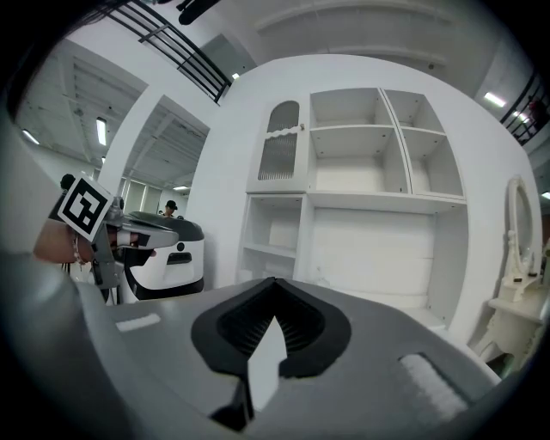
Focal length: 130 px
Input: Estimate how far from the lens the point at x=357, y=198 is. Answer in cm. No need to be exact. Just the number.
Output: 45
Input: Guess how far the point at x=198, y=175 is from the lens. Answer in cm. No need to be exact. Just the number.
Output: 134
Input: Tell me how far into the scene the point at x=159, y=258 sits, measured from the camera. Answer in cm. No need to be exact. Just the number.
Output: 53
